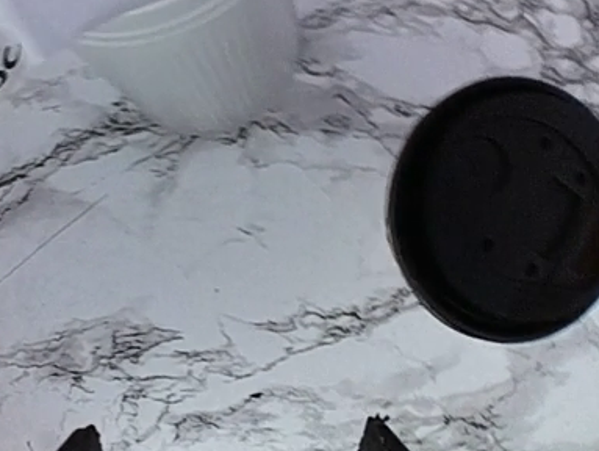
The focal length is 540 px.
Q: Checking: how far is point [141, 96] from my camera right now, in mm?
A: Close to 218 mm.
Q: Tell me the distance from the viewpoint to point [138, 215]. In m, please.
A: I'd estimate 0.283 m.
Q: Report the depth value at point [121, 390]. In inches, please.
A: That's 10.9 in.
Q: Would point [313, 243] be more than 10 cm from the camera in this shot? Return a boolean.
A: true
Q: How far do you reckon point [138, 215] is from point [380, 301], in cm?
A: 13.7 cm
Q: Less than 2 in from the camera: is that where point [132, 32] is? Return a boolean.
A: false
